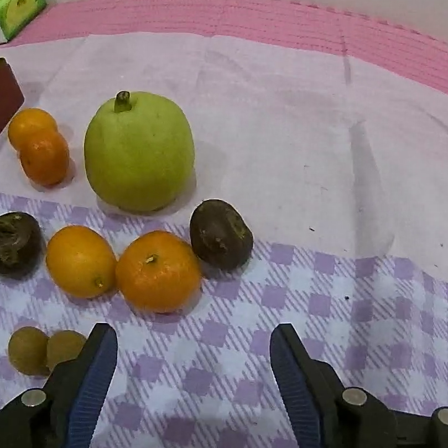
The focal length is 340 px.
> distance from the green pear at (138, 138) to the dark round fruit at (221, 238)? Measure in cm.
6.4 centimeters
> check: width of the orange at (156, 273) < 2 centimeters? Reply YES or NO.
NO
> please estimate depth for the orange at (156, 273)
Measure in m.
0.150 meters
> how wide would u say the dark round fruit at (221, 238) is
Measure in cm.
3.6 centimeters
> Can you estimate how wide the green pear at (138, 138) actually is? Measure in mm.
60 millimeters
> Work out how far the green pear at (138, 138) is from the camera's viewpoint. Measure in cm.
16.3 centimeters
